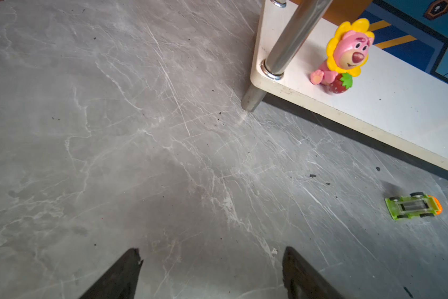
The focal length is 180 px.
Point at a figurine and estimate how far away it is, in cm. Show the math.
Position in the image: (349, 45)
Edges: (327, 44), (363, 64)
Size in pixels = √((363 - 327)² + (64 - 44)²) = 41 px
Real size ≈ 4.6 cm
Distance = focal length × real size / size in pixels = 180 × 4.6 / 41 = 20.2 cm
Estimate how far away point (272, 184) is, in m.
0.23
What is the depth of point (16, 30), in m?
0.21
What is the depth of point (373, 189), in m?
0.28
